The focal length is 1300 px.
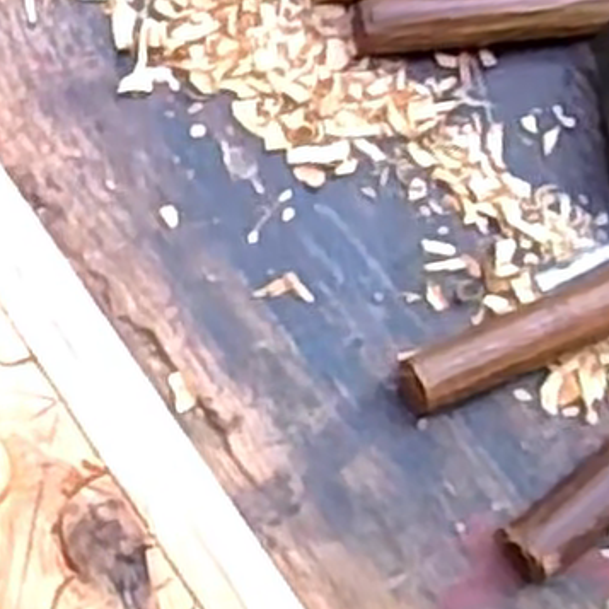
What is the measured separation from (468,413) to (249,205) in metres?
0.088

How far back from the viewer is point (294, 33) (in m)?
0.404

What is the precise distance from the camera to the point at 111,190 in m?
0.388

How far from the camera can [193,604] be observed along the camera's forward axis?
337 millimetres

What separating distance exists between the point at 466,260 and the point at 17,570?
0.525 feet

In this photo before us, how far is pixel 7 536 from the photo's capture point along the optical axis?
1.099 ft

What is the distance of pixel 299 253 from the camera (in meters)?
0.390

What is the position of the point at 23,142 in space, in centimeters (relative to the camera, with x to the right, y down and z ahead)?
(-8.5, -4.9, 38.7)

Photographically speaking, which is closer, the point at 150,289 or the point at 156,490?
the point at 156,490

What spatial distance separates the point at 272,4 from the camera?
40.5 cm

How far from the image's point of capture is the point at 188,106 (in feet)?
1.302

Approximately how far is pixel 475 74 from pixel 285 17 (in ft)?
0.201

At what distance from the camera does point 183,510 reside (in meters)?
0.344

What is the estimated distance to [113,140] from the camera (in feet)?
1.288

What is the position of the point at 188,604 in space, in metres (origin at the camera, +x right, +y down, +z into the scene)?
(-0.030, 0.078, 0.337)

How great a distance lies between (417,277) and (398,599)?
0.307 ft

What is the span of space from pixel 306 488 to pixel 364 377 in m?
0.037

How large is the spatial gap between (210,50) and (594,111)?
0.396ft

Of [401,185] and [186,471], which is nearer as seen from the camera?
[186,471]

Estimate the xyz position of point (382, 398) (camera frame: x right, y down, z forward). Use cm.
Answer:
(2.2, 2.7, 38.4)
